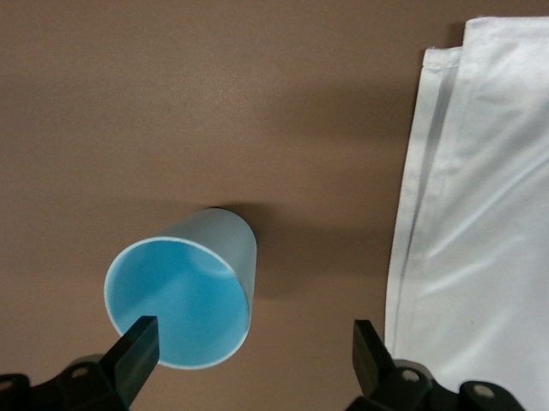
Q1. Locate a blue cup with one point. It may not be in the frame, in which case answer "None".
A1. (184, 300)

